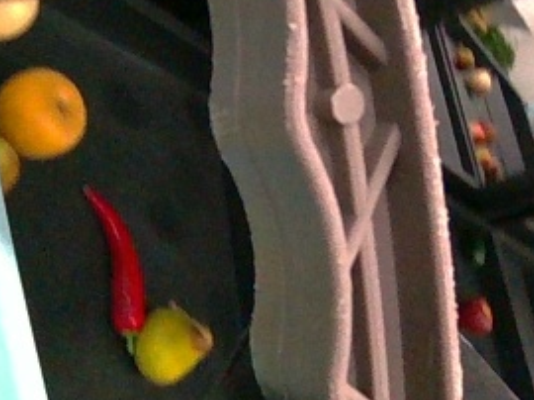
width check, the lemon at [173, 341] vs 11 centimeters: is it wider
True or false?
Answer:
False
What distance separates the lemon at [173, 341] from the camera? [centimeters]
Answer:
77
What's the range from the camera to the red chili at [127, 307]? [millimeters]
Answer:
762
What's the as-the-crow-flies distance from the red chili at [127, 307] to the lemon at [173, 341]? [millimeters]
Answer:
55
